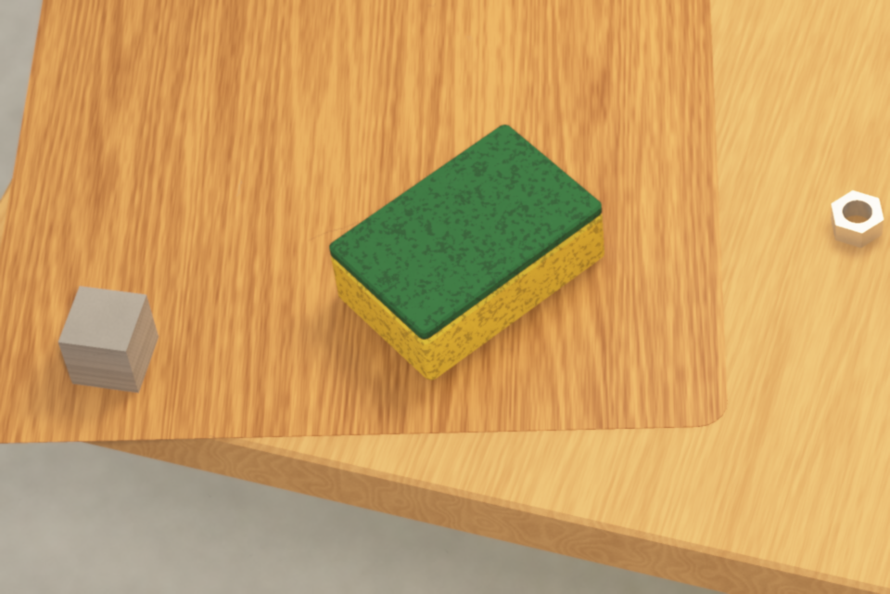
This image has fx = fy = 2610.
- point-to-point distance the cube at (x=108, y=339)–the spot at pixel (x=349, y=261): 100 millimetres
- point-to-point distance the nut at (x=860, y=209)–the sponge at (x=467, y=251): 166 millimetres
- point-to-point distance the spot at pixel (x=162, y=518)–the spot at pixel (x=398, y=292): 844 millimetres
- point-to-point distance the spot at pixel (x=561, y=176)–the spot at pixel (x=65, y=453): 896 millimetres
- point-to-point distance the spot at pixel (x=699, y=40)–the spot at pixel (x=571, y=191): 129 millimetres
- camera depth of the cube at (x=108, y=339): 1029 millimetres
